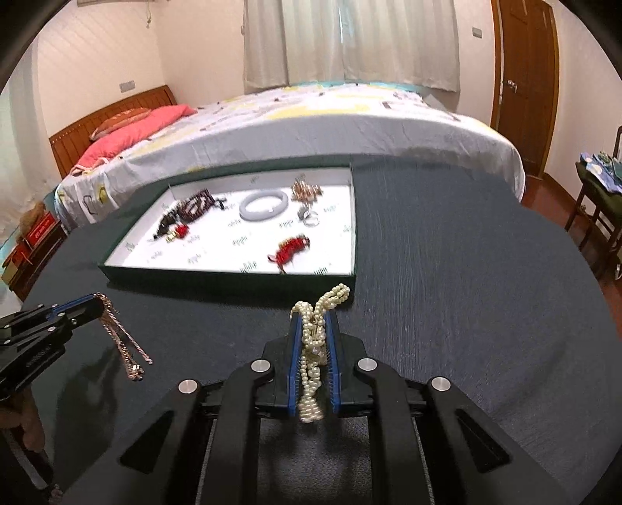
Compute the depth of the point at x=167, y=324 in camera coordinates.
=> 19.4 centimetres.
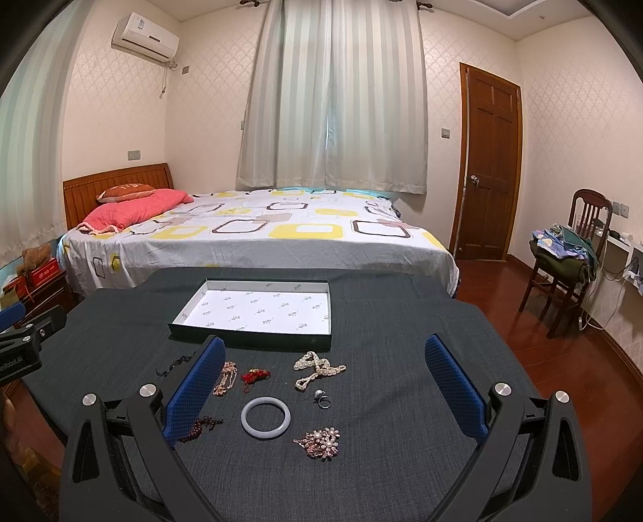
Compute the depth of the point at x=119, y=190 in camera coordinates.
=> 113.8 centimetres.
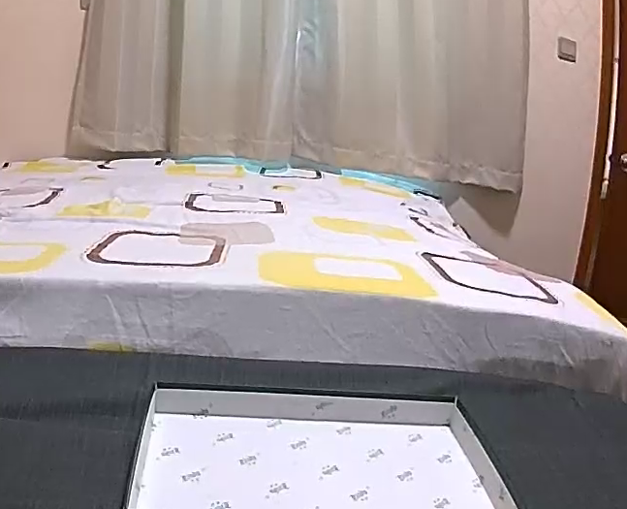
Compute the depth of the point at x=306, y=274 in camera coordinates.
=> 86.7 centimetres.
